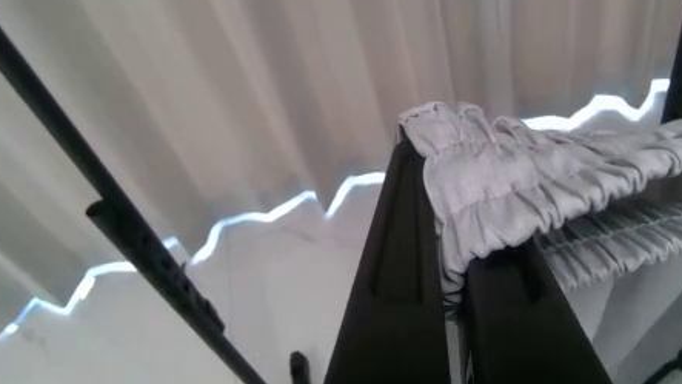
Q1. How far into the scene is pixel (x=314, y=252), counting from the camera (m)? Roughly is fine. Tell me briefly.
A1. It's 1.4 meters away.

Q2. In this picture, how far from the camera is pixel (x=213, y=193) (m)? Roughly is fine. Tell me briefly.
A2. Estimated at 1.5 meters.

Q3. 0.7 meters — is pixel (x=116, y=47) closer than that to the camera? True or false?
A3. false

Q4. What is the depth value of pixel (x=331, y=208) (m)? Roughly is fine. Tell me briefly.
A4. Close to 1.5 meters.

Q5. I want the one farther from the camera, pixel (x=177, y=145) or pixel (x=125, y=6). Tell me briefly.
A5. Pixel (x=177, y=145) is deeper.

Q6. Would pixel (x=182, y=8) be more than 2 meters from the camera in this shot? True or false?
A6. false

